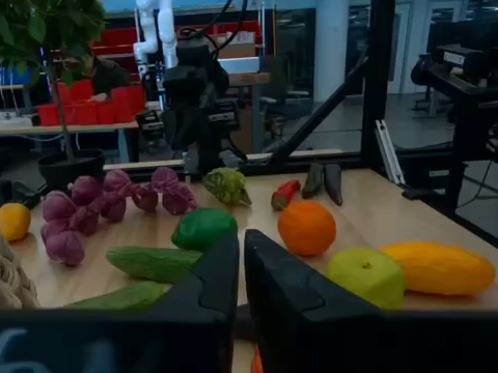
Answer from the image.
Operator: Would shifting the gripper to the right, as the camera sees it, shrink its sideways misalignment with the fruit at (361,268)?
Robot: yes
Operator: Where, right or left, would the fruit at (361,268) be in a top-bottom flipped copy of the picture?
Robot: right
